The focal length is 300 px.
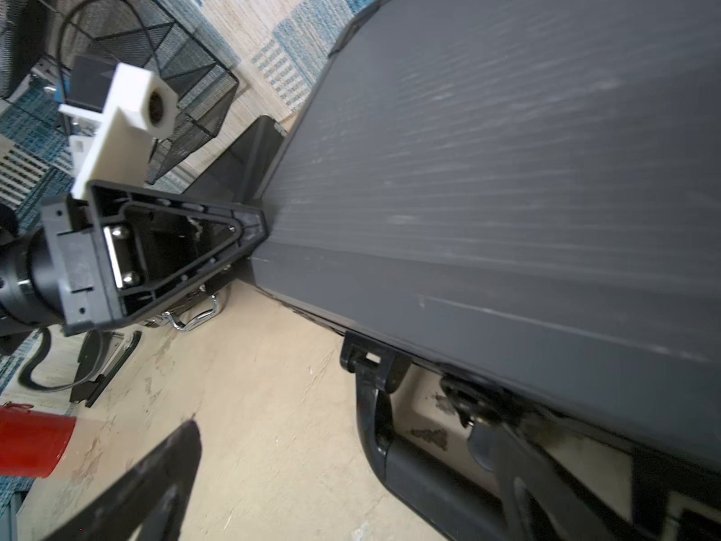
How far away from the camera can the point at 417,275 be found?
0.310 ft

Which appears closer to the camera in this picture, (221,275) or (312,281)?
(312,281)

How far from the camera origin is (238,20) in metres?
0.462

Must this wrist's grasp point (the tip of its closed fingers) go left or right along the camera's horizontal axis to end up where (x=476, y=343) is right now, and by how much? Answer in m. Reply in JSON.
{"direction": "right", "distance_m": 0.032}

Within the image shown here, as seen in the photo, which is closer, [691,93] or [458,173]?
[691,93]

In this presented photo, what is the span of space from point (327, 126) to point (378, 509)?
8.10 inches

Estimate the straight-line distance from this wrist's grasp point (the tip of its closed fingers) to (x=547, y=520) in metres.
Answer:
0.056

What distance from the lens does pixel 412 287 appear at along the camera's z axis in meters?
0.094

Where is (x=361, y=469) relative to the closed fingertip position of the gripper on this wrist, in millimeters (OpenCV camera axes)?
(4, 61, 88)

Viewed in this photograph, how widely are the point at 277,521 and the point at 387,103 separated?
24.7 centimetres

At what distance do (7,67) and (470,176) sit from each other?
773 mm

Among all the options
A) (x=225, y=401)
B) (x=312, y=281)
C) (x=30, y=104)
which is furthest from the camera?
(x=30, y=104)

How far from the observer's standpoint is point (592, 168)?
0.250ft

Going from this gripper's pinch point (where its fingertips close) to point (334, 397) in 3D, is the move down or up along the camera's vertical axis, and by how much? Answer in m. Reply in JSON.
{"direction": "down", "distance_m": 0.036}

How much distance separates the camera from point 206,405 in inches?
12.12

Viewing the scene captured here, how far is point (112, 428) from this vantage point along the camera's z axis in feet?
1.388

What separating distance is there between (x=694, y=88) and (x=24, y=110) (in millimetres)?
976

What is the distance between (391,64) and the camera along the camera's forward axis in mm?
167

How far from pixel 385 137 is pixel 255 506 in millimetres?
244

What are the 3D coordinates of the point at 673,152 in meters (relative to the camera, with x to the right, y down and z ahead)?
(0.066, -0.023, 0.067)

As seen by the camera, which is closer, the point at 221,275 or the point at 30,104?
the point at 221,275

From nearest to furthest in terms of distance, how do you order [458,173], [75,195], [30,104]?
[458,173]
[75,195]
[30,104]

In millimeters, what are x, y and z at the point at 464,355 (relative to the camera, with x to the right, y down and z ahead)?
(26, 20, 78)

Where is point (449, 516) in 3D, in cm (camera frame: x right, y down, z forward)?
(3.7, 9.8, 13.1)

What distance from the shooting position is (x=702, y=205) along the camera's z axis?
6.0 centimetres

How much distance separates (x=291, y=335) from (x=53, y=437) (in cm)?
54.8

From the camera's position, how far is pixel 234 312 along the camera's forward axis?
360mm
